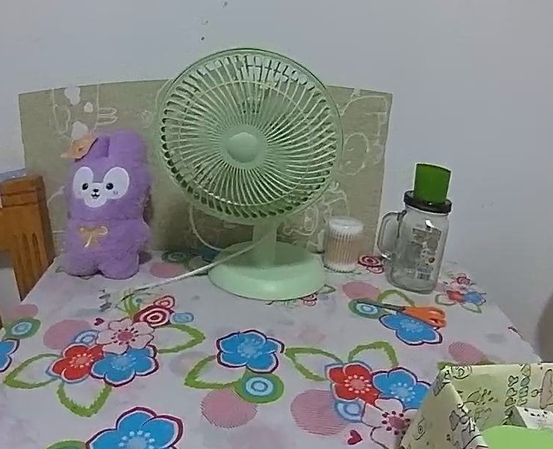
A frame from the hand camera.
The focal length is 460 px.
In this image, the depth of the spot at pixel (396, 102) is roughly 28.6 in.
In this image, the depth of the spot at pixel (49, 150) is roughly 26.9 in.
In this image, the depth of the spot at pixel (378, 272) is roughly 28.6 in.
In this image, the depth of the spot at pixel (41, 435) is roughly 13.3 in.
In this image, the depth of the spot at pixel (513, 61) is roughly 28.1 in.
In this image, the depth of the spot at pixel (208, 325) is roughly 21.1 in.
